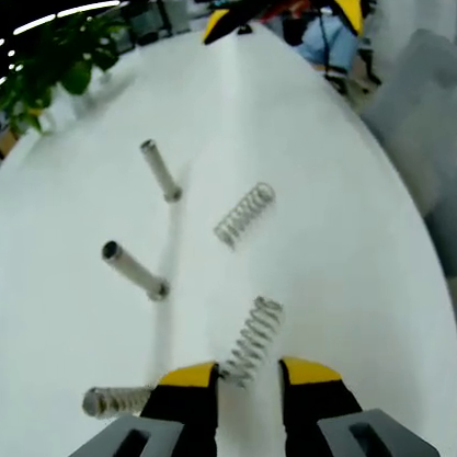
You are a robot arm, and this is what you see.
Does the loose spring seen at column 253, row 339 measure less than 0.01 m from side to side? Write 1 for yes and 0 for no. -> 0
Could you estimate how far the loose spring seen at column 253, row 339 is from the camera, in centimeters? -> approximately 12.9 cm
